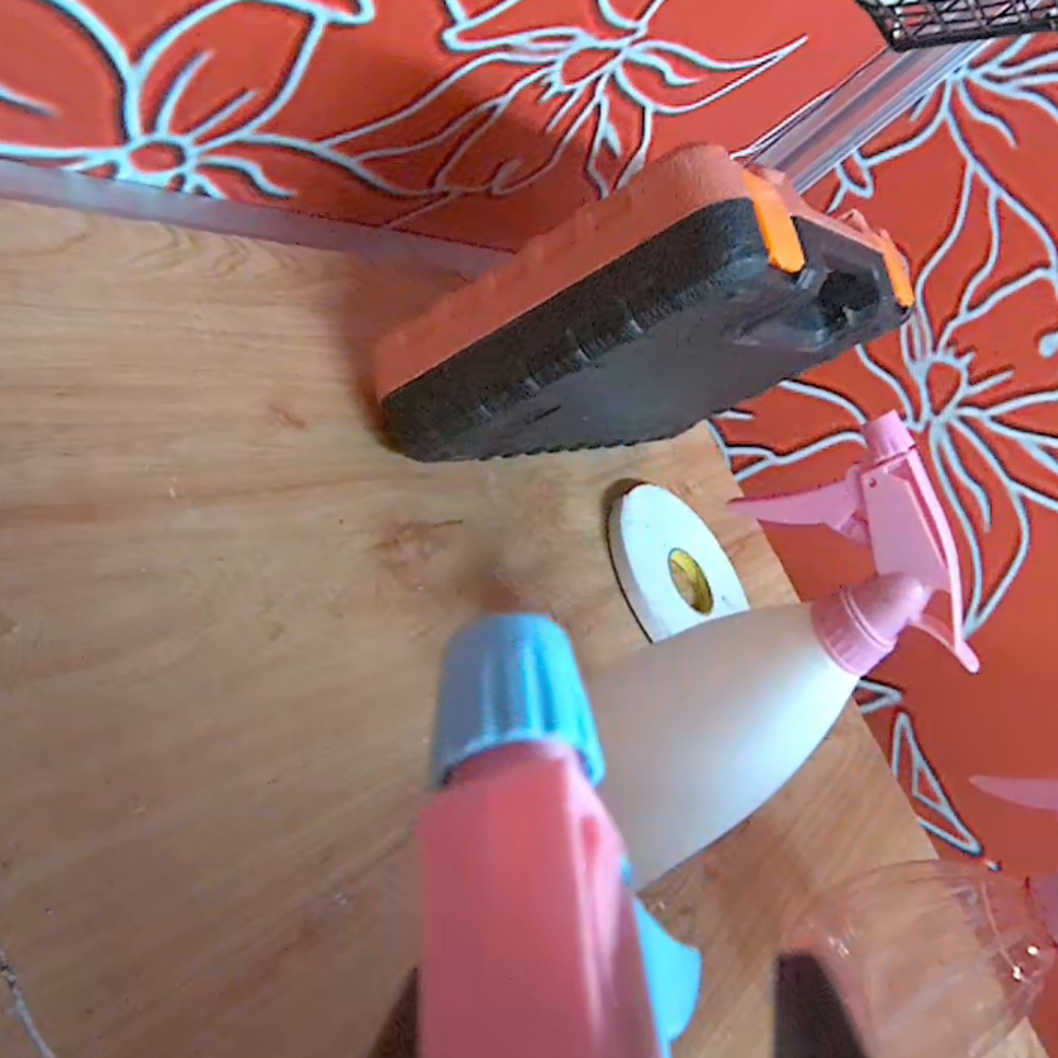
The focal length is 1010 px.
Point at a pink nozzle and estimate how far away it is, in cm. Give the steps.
Pixel: (857, 619)
Edge pixels: (821, 646), (930, 591)
Size in pixels = √((930 - 821)² + (646 - 591)²) = 122 px
Actual size ≈ 4.3 cm
Distance = focal length × actual size / size in pixels = 1010 × 4.3 / 122 = 35.6 cm
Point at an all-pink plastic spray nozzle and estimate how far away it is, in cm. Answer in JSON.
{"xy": [878, 506], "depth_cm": 36.3}
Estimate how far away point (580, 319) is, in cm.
39.3
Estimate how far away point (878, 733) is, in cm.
79.4
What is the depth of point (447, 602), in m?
0.430
